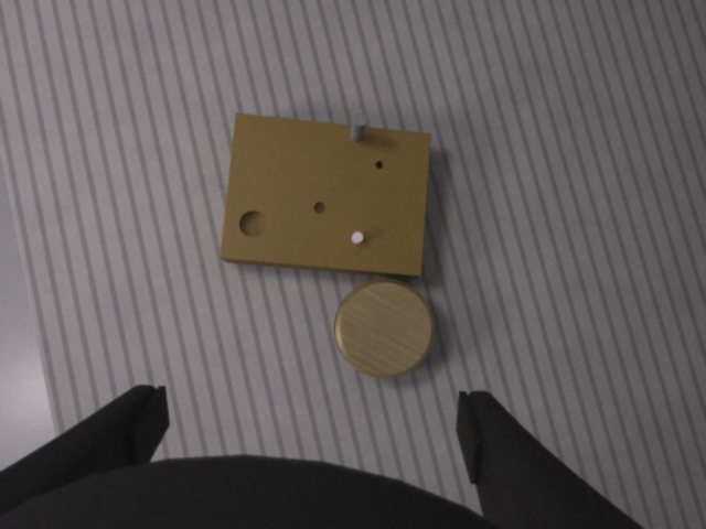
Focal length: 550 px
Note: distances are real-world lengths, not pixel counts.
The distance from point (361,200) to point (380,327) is 11.0 centimeters.
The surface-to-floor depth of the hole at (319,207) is 0.6 centimeters.
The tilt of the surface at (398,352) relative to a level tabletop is 0 degrees.
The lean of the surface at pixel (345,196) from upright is 90 degrees.
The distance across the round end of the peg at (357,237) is 0.9 centimeters.
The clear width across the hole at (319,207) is 1.0 centimeters.
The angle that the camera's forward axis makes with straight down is 7 degrees.
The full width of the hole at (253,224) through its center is 2.3 centimeters.
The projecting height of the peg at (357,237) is 0.9 centimeters.
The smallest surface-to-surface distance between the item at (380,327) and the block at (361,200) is 0.4 centimeters.
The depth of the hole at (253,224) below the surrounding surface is 0.8 centimeters.
